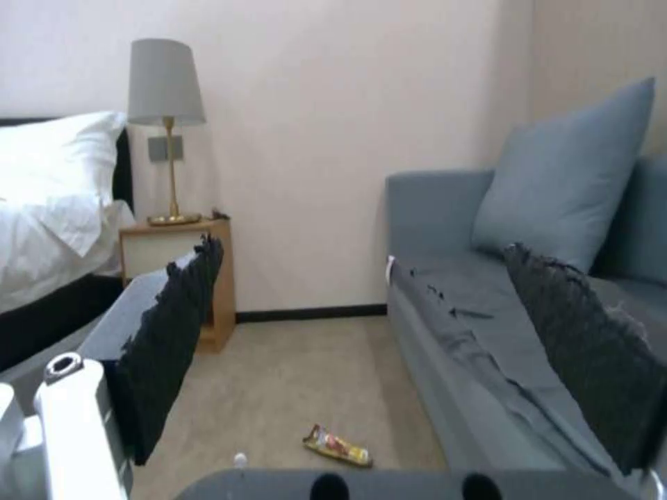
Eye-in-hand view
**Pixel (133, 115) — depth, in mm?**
1411 millimeters

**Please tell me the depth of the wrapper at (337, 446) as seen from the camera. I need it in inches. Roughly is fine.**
37 inches

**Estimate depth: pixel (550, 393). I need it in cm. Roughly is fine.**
51 centimeters

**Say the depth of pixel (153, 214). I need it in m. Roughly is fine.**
1.77 meters

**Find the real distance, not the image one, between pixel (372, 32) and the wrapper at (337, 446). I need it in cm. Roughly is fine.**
146 centimeters

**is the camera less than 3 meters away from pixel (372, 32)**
yes

